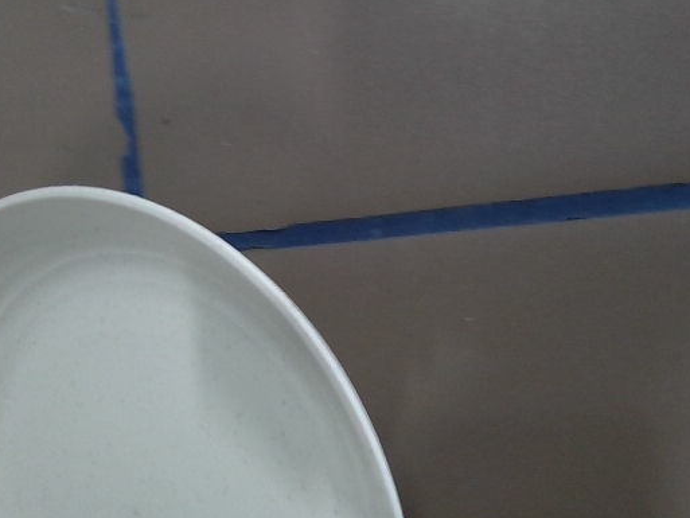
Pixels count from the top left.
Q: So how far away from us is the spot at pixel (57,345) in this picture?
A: Around 20.9 cm
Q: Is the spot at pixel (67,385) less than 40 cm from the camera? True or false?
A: True
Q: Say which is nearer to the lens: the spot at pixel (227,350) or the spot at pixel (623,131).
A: The spot at pixel (227,350)
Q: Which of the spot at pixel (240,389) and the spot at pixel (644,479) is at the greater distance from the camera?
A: The spot at pixel (644,479)
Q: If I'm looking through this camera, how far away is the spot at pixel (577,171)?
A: Around 24.0 cm
